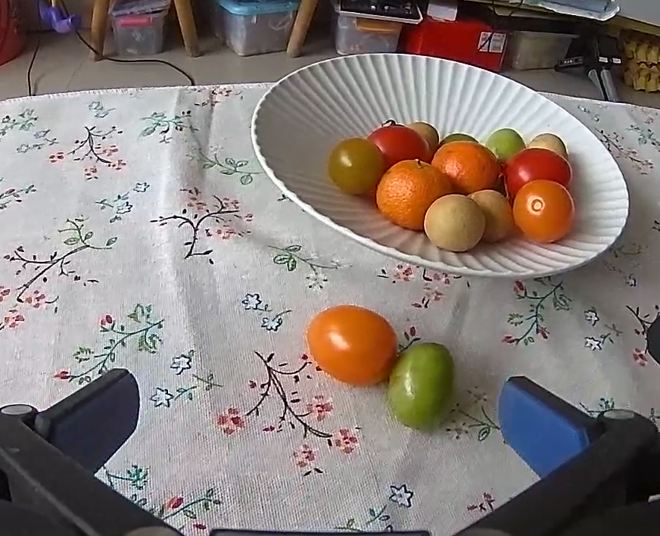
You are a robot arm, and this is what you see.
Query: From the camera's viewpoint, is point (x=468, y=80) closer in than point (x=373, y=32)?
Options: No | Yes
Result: Yes
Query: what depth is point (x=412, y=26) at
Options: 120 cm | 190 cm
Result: 120 cm
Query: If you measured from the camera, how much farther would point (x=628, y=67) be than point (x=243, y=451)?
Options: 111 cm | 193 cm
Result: 111 cm
